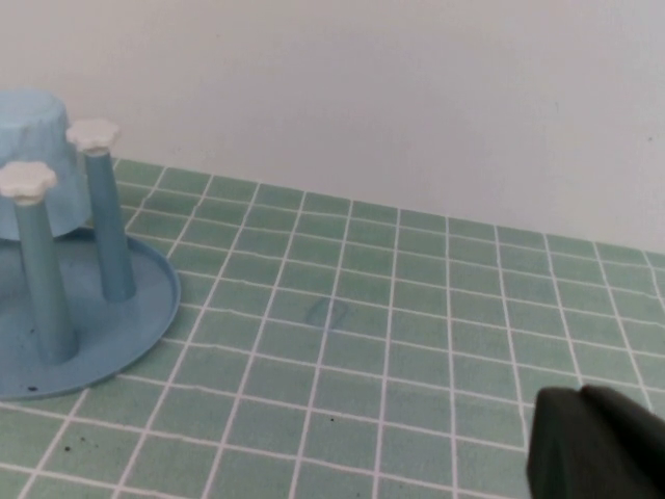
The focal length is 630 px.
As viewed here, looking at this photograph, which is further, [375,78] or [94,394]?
[375,78]

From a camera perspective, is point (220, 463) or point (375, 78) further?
point (375, 78)

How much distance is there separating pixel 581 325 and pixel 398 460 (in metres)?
0.224

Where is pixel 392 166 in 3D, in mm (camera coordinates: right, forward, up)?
(66, 616, 91)

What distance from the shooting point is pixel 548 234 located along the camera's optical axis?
0.635m

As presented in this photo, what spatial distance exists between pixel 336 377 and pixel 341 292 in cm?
9.5

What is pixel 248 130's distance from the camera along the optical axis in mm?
615

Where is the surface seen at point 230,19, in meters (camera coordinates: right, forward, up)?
(-0.082, 0.549, 0.209)

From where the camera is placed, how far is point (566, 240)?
0.630 m

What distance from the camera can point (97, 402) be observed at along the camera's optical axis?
1.349 ft

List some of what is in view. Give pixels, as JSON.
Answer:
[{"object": "stand", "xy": [73, 313]}, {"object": "light blue cup", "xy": [36, 156]}]

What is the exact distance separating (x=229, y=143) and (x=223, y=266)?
0.501 ft

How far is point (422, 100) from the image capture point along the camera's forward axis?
570mm

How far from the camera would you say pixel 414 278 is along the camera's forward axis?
1.822 feet

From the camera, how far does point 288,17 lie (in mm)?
541

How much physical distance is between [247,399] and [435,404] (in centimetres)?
13.2

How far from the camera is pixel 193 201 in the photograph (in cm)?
60.8
